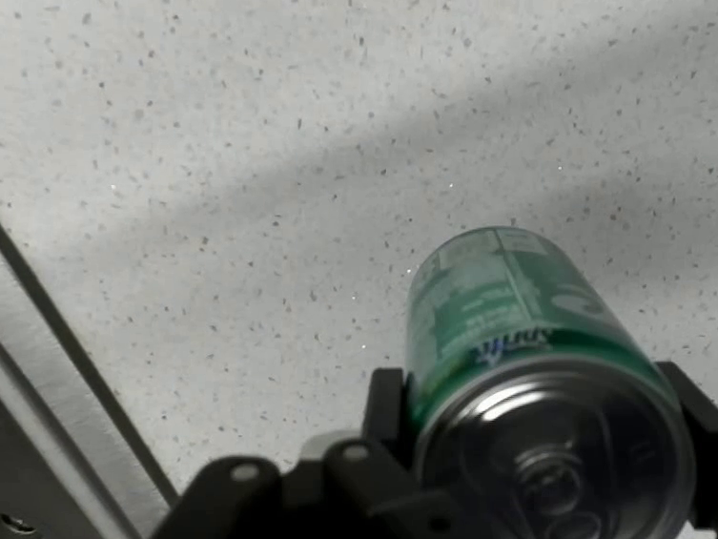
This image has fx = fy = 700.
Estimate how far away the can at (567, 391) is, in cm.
13.8
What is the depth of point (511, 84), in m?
0.282
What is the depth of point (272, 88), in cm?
27.5
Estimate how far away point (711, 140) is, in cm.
29.9
